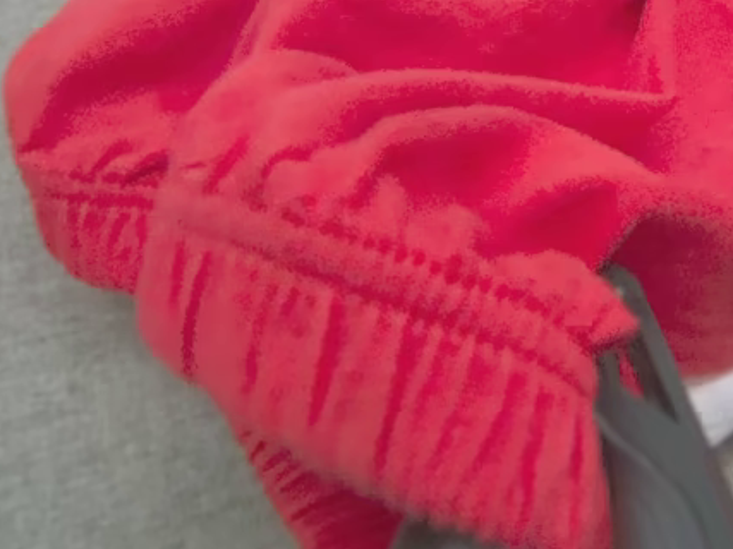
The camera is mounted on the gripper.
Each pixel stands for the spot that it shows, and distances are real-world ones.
the point at [72, 395] / the point at [625, 96] distance	115 millimetres
the point at [198, 30] depth estimate	169 millimetres
the point at [392, 33] distance to camera	158 millimetres
depth to the point at [236, 539]	144 millimetres
distance from camera to the point at [42, 170]	152 millimetres
depth reading for the point at [699, 162]	167 millimetres
lens-to-point at [72, 395] distance	162 millimetres
